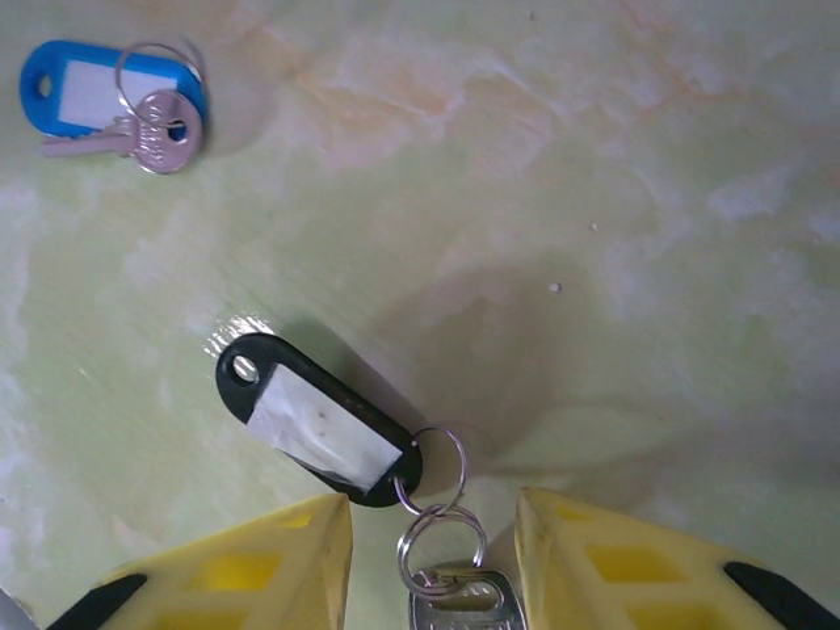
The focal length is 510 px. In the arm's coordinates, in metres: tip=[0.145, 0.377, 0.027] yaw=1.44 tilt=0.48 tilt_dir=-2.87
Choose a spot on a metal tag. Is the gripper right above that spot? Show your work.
Metal tag: at (486, 604)
Spot straight below the gripper: (447, 488)
Error right in the picture: about 0.007 m
Error up in the picture: about -0.024 m
Picture right, in the arm's axes = (cos(yaw), sin(yaw)) = (cos(1.44), sin(1.44)) = (0.130, 0.991)
Picture up, in the arm's axes = (-sin(yaw), cos(yaw)) = (-0.991, 0.130)
Move = error right * picture right + error up * picture up = 0.007 * (0.130, 0.991) + (-0.024) * (-0.991, 0.130) = (0.025, 0.004) m
Goal = tip + move = (0.145, 0.377) + (0.025, 0.004) = (0.170, 0.381) m
Length of the move = sqrt(0.025^2 + 0.004^2) = 0.025 m
Lined up (within 0.02 m)? 0.025 >= 0.02, so no
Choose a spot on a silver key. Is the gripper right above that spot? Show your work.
Silver key: at (162, 150)
Spot straight below the gripper: (447, 488)
Error right in the picture: about -0.062 m
Error up in the picture: about 0.076 m
Picture right, in the arm's axes = (cos(yaw), sin(yaw)) = (cos(1.44), sin(1.44)) = (0.130, 0.991)
Picture up, in the arm's axes = (-sin(yaw), cos(yaw)) = (-0.991, 0.130)
Move = error right * picture right + error up * picture up = -0.062 * (0.130, 0.991) + 0.076 * (-0.991, 0.130) = (-0.083, -0.052) m
Goal = tip + move = (0.145, 0.377) + (-0.083, -0.052) = (0.062, 0.325) m
Length of the move = sqrt((-0.083)^2 + (-0.052)^2) = 0.098 m
Lined up (within 0.02 m)? 0.098 >= 0.02, so no
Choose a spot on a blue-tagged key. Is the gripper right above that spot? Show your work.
Blue-tagged key: at (68, 91)
Spot straight below the gripper: (447, 488)
Error right in the picture: about -0.086 m
Error up in the picture: about 0.092 m
Picture right, in the arm's axes = (cos(yaw), sin(yaw)) = (cos(1.44), sin(1.44)) = (0.130, 0.991)
Picture up, in the arm's axes = (-sin(yaw), cos(yaw)) = (-0.991, 0.130)
Move = error right * picture right + error up * picture up = -0.086 * (0.130, 0.991) + 0.092 * (-0.991, 0.130) = (-0.102, -0.073) m
Goal = tip + move = (0.145, 0.377) + (-0.102, -0.073) = (0.043, 0.304) m
Length of the move = sqrt((-0.102)^2 + (-0.073)^2) = 0.125 m
Lined up (within 0.02 m)? 0.125 >= 0.02, so no
